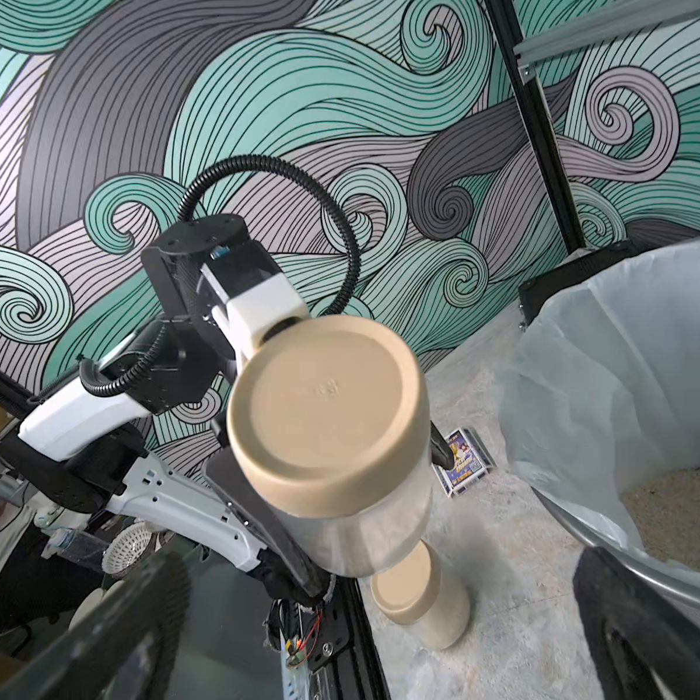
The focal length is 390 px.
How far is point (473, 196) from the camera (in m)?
0.810
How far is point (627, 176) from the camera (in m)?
0.665
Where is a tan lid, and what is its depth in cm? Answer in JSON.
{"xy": [327, 402], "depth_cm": 14.8}
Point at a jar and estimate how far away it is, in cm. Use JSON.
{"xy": [420, 596], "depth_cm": 41.7}
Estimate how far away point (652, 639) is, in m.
0.071
